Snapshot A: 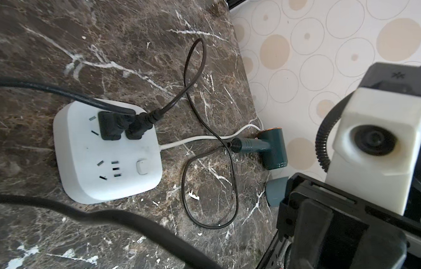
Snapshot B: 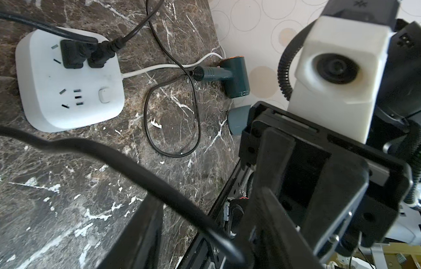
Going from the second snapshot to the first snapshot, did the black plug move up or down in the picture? Down.
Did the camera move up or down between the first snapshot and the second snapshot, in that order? Down.
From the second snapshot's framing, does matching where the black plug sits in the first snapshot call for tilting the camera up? Yes.
